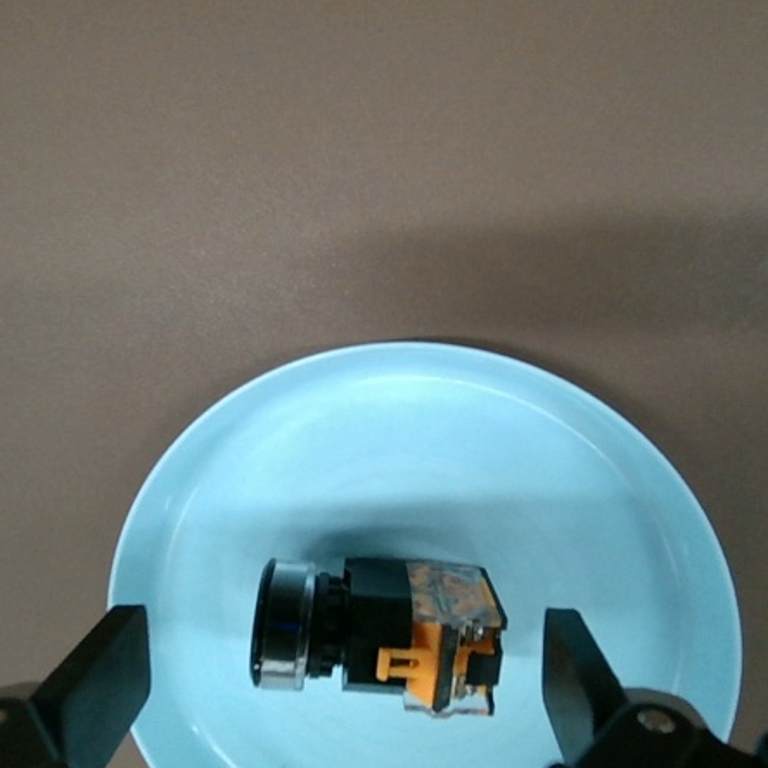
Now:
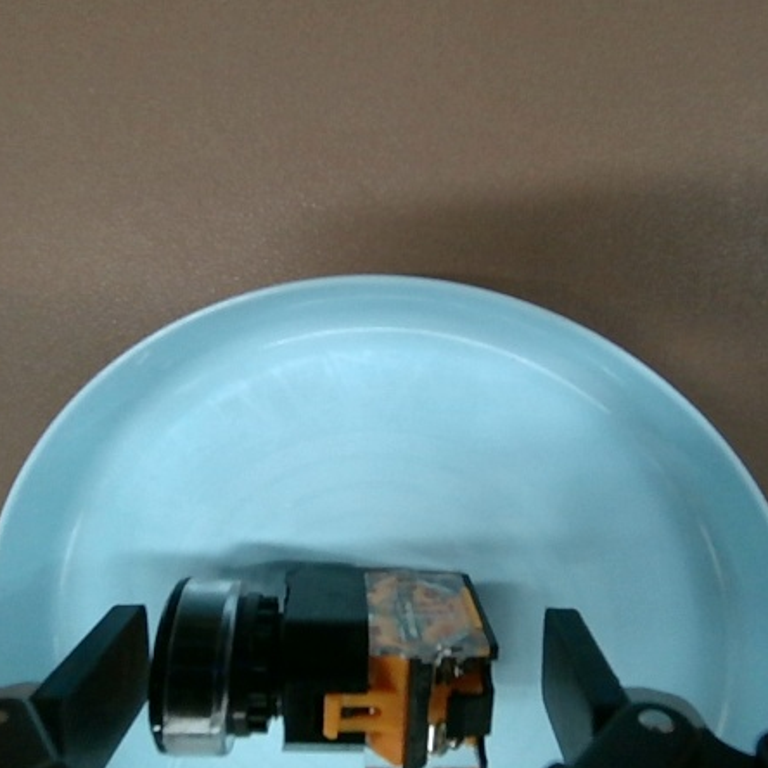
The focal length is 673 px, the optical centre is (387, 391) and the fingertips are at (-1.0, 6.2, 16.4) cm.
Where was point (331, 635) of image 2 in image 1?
[384, 606]
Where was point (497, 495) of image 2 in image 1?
[506, 503]
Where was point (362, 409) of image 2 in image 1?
[409, 436]
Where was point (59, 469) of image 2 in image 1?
[176, 472]
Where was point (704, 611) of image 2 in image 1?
[664, 603]
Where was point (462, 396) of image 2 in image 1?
[485, 430]
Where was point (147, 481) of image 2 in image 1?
[241, 482]
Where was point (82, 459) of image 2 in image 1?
[193, 464]
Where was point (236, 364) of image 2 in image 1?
[315, 397]
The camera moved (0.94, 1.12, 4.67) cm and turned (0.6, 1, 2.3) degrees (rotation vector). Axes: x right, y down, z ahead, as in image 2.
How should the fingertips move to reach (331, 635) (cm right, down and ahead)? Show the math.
Match in image 1: (384, 606)
Lens distortion: small
Corrected for the turn = (384, 606) rotated by (-0.6, -1, -2.3) degrees = (381, 614)
Disparity in x = 381 - 331 = 50 px
Pixels from centre = 381 - 387 = -6 px
Depth = (focal length * move right - pixels from centre * move ahead) / disparity = (673 * 0.94 - (-6) * 4.67) / 50 = (632.62 - (-28.02)) / 50 = 660.64 / 50 = 13.2 cm
Right of the camera = (x - centre x) * depth / focal length = (331 - 387) * 13.2 / 673 = -1.1 cm
Down from the camera = (y - centre y) * depth / focal length = (635 - 391) * 13.2 / 673 = 4.8 cm
Offset = (right, down, depth) - fingertips = (-1.1, 4.8, 13.2) - (-1.0, 6.2, 16.4) = (-0.1, -1.4, -3.2) cm
Between the fingers? maybe
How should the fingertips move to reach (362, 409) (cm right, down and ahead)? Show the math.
Match in image 1: (409, 436)
Lens distortion: small
Corrected for the turn = (409, 436) rotated by (-0.6, -1, -2.3) degrees = (399, 442)
Disparity in x = 399 - 362 = 37 px
Pixels from centre = 399 - 387 = 12 px
Depth = (focal length * move right - pixels from centre * move ahead) / disparity = (673 * 0.94 - 12 * 4.67) / 37 = (632.62 - 56.04) / 37 = 576.58 / 37 = 15.6 cm
Right of the camera = (x - centre x) * depth / focal length = (362 - 387) * 15.6 / 673 = -0.6 cm
Down from the camera = (y - centre y) * depth / focal length = (409 - 391) * 15.6 / 673 = 0.4 cm
Offset = (right, down, depth) - fingertips = (-0.6, 0.4, 15.6) - (-1.0, 6.2, 16.4) = (0.4, -5.8, -0.8) cm
Between the fingers? no
